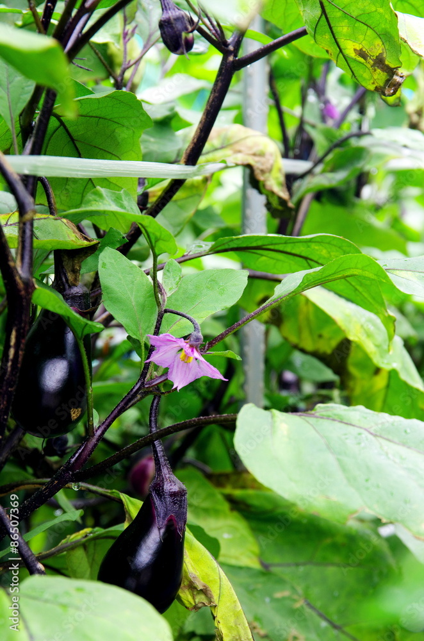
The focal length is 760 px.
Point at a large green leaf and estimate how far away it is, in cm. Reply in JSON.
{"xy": [284, 250], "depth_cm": 54.9}
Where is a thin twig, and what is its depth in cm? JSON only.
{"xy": [150, 440], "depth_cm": 44.6}
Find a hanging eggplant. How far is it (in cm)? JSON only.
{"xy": [152, 541], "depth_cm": 43.3}
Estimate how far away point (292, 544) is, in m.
0.760
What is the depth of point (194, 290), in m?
0.461
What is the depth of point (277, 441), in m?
0.420
